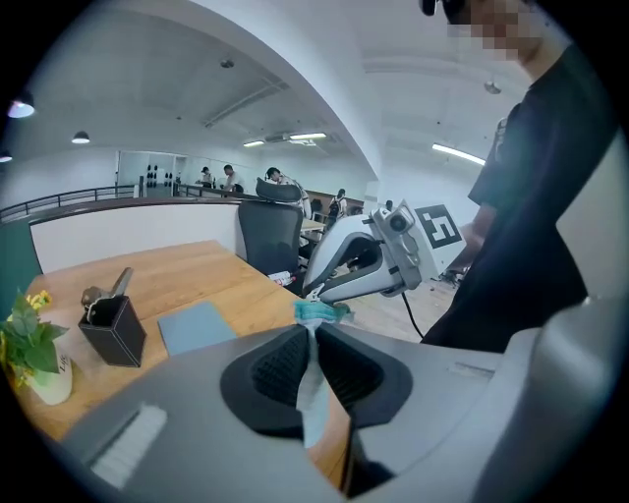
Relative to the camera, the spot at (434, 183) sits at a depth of 3.20 m.
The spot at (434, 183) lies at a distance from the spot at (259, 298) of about 4.86 m.
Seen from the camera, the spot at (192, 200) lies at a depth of 0.61 m.
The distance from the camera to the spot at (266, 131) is 4.26 m.
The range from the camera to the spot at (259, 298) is 0.46 m.
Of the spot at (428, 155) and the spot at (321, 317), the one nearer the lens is the spot at (321, 317).
